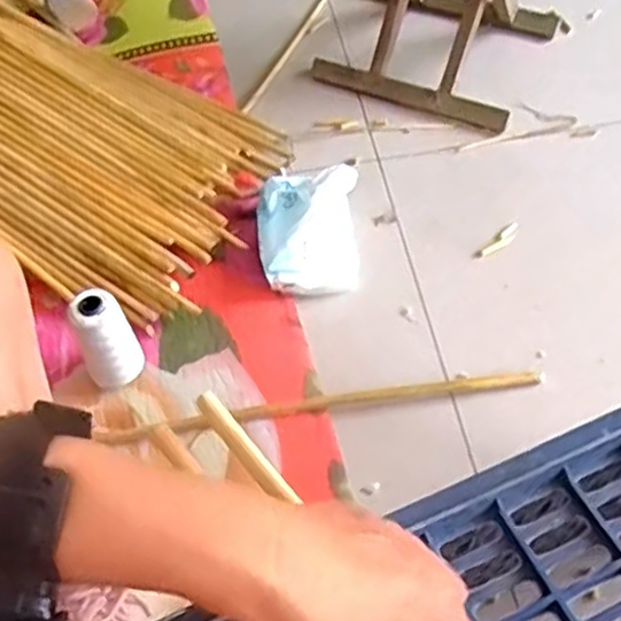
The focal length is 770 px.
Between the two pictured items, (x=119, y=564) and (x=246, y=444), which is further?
(x=246, y=444)

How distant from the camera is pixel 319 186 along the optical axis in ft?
2.803

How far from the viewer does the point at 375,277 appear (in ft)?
2.834

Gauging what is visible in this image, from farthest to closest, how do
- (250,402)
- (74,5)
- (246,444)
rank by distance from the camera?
(74,5), (250,402), (246,444)

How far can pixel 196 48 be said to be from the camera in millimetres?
1069

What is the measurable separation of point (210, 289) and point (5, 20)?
49.9cm

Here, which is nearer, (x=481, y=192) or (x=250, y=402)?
(x=250, y=402)

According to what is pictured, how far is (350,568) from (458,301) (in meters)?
0.591

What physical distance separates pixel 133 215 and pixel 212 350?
0.182 m

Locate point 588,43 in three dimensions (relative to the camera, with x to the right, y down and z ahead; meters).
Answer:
(0.390, -0.375, 1.076)

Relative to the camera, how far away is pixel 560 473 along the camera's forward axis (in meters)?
0.438

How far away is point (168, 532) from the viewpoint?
0.257 m

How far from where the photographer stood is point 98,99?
3.124 ft

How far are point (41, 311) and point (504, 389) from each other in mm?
505

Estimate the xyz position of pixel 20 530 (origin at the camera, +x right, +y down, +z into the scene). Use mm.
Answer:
(-95, 72, 253)

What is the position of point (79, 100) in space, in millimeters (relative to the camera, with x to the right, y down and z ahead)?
(-281, -256, 936)

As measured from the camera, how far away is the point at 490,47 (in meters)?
1.068

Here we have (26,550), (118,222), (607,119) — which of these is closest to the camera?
(26,550)

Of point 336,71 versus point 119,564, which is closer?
point 119,564

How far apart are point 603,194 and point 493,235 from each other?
0.485 ft

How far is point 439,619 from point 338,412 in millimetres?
457

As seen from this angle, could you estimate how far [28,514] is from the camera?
253mm

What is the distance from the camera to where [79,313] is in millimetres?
709
